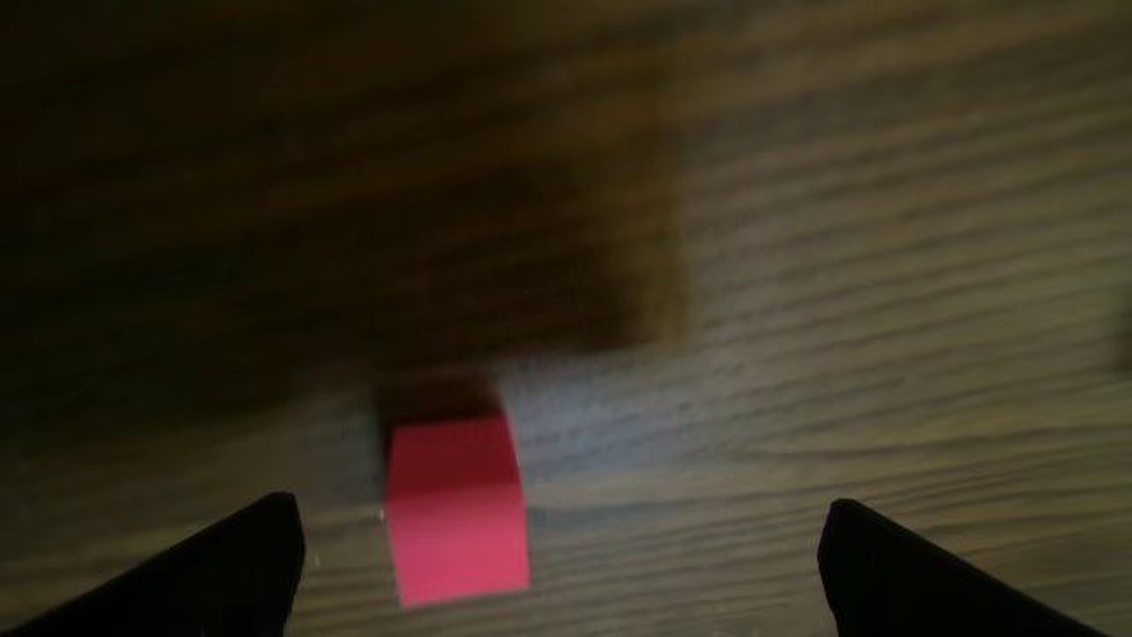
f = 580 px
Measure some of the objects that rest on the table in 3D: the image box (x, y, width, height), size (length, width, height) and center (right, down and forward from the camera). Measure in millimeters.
- red block: [386, 416, 143, 191], [25, 23, 30], [-22, 37, 118] mm

